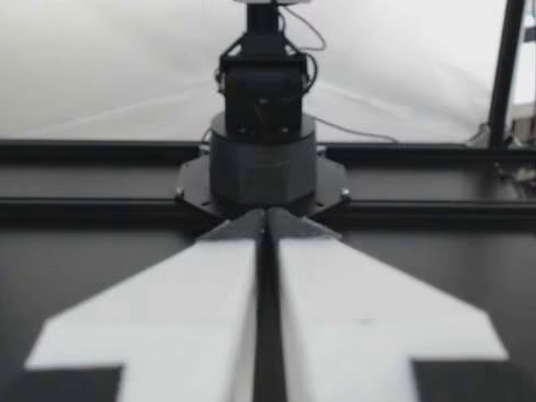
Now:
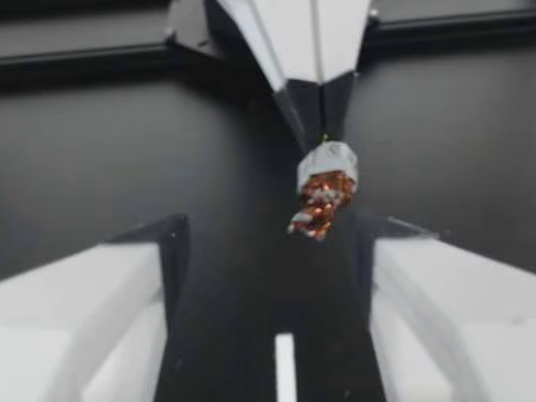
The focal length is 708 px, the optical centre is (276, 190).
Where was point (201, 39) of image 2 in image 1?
[204, 199]
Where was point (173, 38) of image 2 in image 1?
[181, 195]
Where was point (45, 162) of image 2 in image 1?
[68, 290]
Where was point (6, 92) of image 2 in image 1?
[36, 227]
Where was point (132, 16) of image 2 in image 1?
[146, 172]
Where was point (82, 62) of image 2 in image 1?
[103, 208]
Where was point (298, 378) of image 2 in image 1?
out of view
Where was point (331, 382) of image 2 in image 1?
out of view
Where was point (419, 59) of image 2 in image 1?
[382, 233]
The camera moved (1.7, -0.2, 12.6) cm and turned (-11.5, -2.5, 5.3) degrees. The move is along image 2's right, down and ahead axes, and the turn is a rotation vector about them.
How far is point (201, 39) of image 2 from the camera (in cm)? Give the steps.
Match in image 1: (204, 199)
Lens distortion: small
Corrected for the turn = (204, 199) rotated by (11.5, 2.5, -5.3) degrees = (229, 61)
Disparity in x = 229 - 201 = 28 px
Pixels from centre = 229 - 276 = -47 px
Depth = (focal length · move right - pixels from centre · move ahead) / disparity = (708 · 1.7 - (-47) · 12.6) / 28 = (1203.6 - (-592.2)) / 28 = 1795.8 / 28 = 64.1 cm
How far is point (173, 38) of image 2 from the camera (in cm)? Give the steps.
Match in image 1: (181, 195)
Lens distortion: small
Corrected for the turn = (181, 195) rotated by (11.5, 2.5, -5.3) degrees = (205, 59)
Disparity in x = 205 - 173 = 32 px
Pixels from centre = 205 - 276 = -71 px
Depth = (focal length · move right - pixels from centre · move ahead) / disparity = (708 · 1.7 - (-71) · 12.6) / 32 = (1203.6 - (-894.6)) / 32 = 2098.2 / 32 = 65.6 cm
